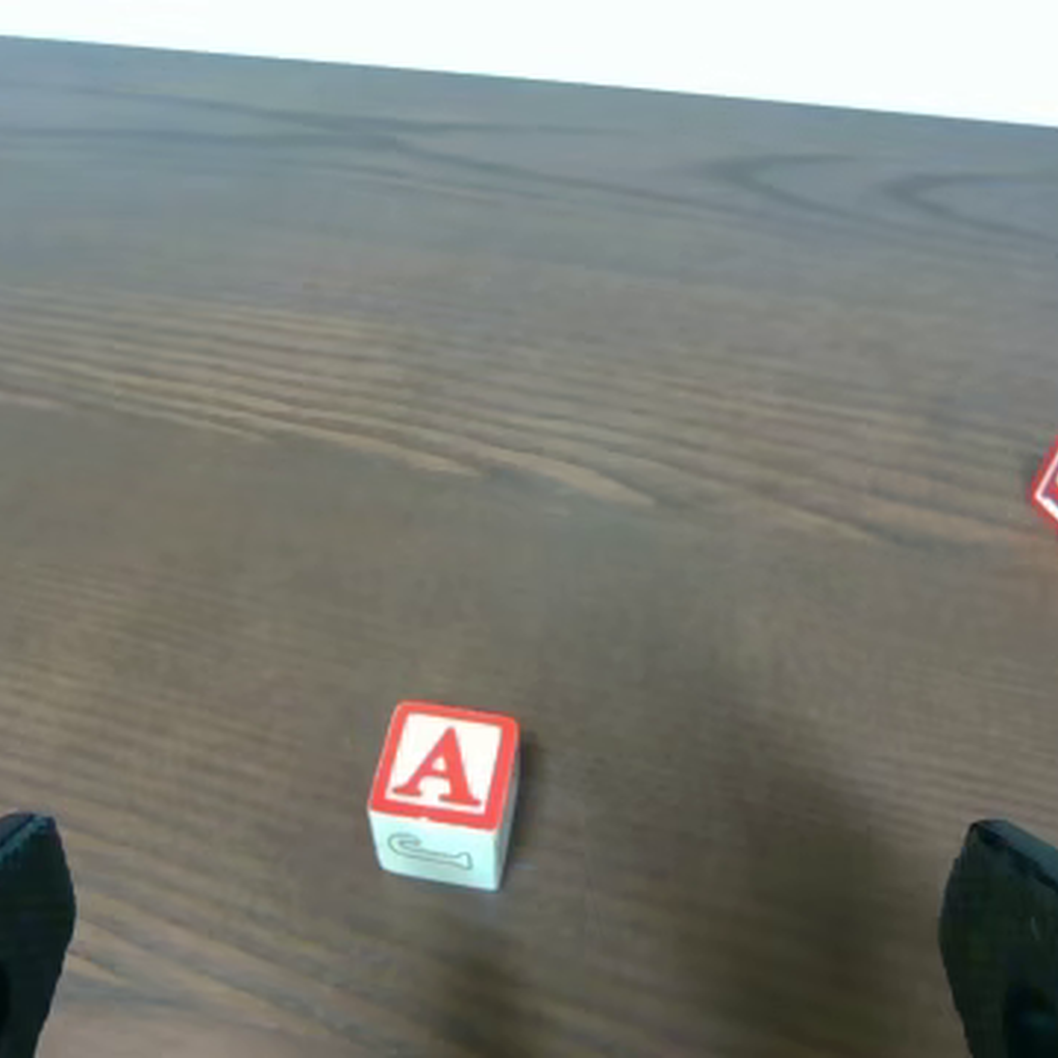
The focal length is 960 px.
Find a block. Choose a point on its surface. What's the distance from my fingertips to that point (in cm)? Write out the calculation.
Where the fingertips would meet: at (487, 869), depth ≈ 9.5 cm
Block: at (442, 806), depth ≈ 21.3 cm
Forward = object depth - fingertip depth = 21.3 - 9.5 = 11.8 cm
Right of the fingertips ≈ -1.1 cm
Down from the fingertips ≈ 2.8 cm
Distance = sqrt(forward^2 + right^2 + down^2) = sqrt(11.8^2 + (-1.1)^2 + 2.8^2) = 12.2 cm
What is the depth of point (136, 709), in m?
0.27
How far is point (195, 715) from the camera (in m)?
0.27
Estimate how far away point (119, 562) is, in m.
0.30
